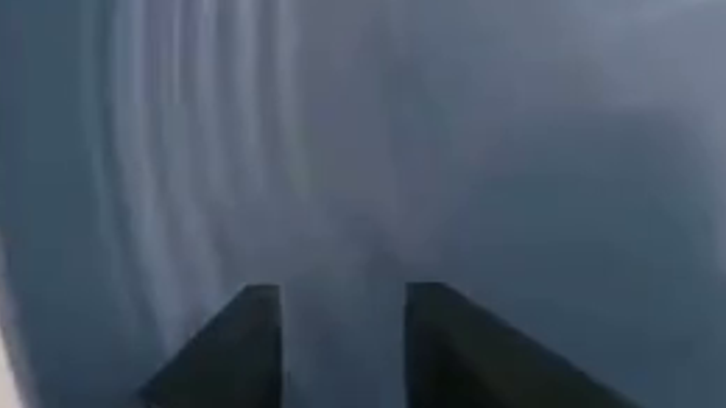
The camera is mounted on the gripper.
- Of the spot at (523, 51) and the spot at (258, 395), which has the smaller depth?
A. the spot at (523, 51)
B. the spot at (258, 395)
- B
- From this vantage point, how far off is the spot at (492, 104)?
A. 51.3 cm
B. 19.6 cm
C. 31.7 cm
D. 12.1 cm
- D
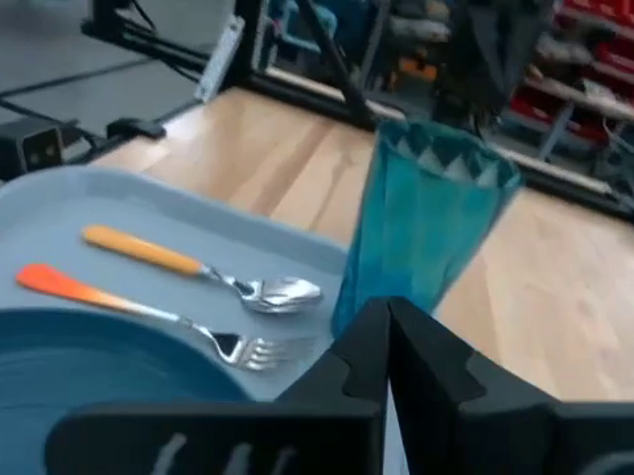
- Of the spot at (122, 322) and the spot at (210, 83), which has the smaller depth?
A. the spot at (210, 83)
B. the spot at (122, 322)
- B
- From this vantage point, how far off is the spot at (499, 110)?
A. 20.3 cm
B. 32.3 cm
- B
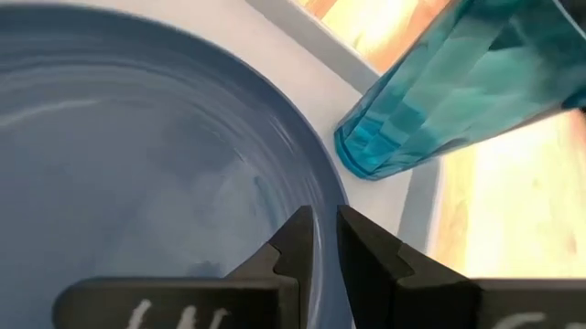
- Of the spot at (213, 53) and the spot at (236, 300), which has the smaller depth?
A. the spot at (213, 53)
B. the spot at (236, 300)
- B
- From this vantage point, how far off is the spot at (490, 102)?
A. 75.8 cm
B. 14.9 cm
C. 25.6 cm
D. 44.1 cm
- B
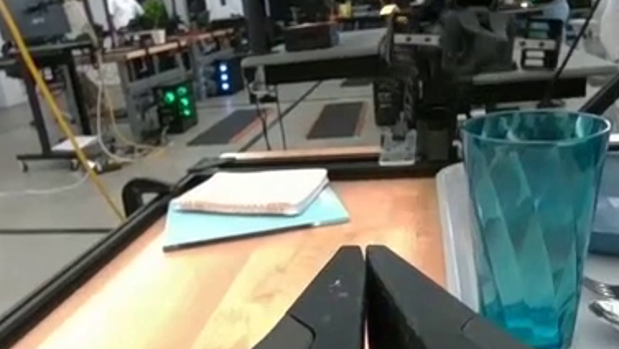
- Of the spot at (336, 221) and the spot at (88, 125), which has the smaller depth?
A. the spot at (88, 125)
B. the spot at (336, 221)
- B
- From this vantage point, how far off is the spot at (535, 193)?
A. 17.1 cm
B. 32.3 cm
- B
